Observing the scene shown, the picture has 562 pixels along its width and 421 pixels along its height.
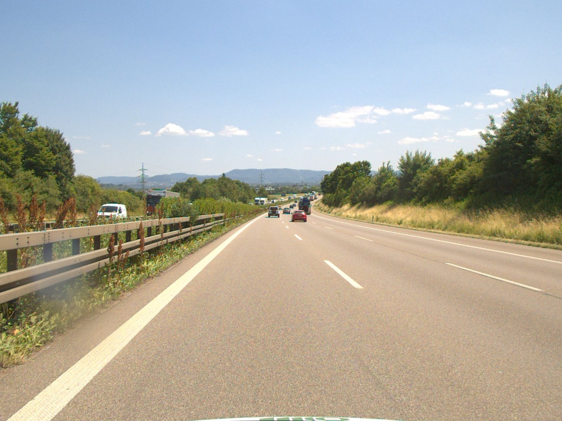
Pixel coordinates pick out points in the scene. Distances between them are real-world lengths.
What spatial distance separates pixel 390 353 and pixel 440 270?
31.0 feet

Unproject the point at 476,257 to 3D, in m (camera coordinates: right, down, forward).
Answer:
(6.63, 1.53, 19.31)

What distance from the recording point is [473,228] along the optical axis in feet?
138

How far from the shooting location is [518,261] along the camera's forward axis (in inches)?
719

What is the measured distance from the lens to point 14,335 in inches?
250

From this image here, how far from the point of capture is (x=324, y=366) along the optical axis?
568cm

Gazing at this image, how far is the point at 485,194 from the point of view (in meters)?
51.6

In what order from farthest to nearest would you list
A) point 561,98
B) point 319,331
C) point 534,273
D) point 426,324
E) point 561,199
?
point 561,98, point 561,199, point 534,273, point 426,324, point 319,331

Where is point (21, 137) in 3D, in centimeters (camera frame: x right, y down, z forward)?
(-2948, -794, 6407)

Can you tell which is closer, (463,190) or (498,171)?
(498,171)

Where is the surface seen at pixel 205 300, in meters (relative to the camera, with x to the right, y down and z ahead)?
(-1.29, 1.46, 9.65)

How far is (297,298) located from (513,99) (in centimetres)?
4212

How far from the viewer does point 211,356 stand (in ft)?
19.4

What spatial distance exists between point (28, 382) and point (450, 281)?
968cm

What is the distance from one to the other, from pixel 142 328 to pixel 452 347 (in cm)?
383

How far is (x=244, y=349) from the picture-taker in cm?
630

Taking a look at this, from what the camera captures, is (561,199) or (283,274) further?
(561,199)

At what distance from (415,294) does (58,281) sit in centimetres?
617

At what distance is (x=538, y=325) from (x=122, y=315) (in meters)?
5.86

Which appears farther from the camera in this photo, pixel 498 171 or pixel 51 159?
pixel 51 159

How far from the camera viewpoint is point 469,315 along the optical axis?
8.44 meters

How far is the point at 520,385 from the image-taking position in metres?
5.15

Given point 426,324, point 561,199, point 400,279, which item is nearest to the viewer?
point 426,324
